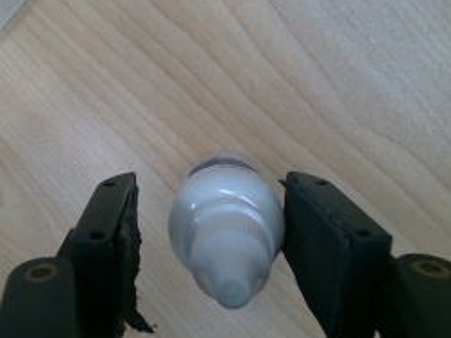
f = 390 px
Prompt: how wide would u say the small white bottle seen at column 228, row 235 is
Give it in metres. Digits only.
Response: 0.026

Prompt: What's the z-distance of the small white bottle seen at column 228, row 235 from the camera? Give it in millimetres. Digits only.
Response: 74

